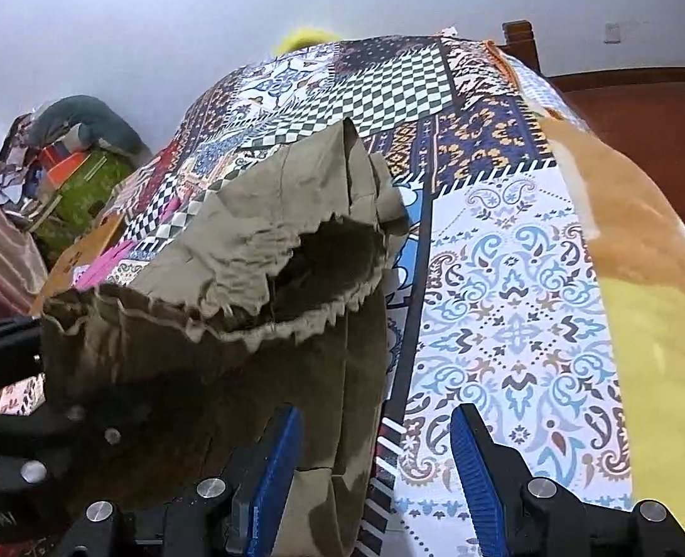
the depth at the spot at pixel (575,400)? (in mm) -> 137 mm
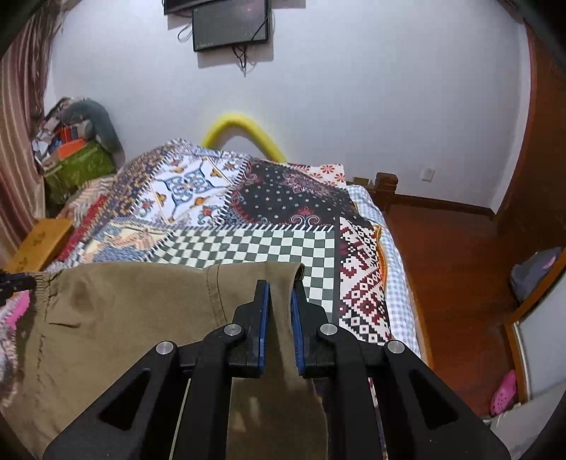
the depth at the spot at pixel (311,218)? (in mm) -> 326 mm
